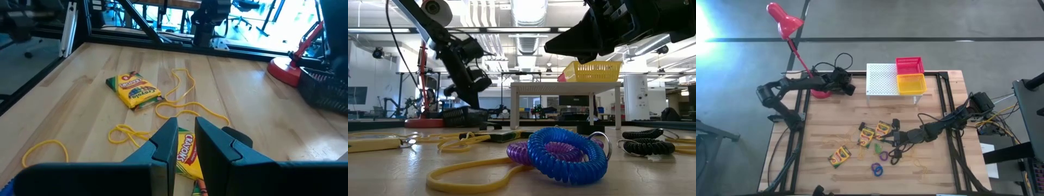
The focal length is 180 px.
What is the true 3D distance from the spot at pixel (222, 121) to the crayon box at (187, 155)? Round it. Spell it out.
eleven centimetres
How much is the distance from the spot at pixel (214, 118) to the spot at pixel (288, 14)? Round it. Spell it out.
four hundred thirty-seven centimetres
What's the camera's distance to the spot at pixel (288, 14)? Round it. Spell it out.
three hundred sixty-one centimetres
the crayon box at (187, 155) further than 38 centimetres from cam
no
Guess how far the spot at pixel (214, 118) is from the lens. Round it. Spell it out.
thirty-three centimetres
